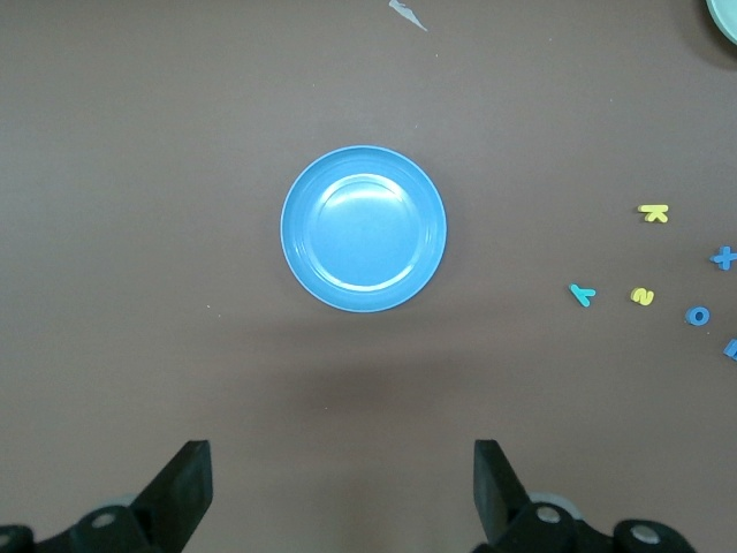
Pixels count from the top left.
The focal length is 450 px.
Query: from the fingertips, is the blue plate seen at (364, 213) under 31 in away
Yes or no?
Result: Yes
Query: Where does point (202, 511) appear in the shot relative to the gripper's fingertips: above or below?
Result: Below
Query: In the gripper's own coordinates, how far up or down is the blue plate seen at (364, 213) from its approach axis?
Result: Up: 4.4 in
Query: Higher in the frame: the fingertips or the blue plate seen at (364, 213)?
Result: The blue plate seen at (364, 213)
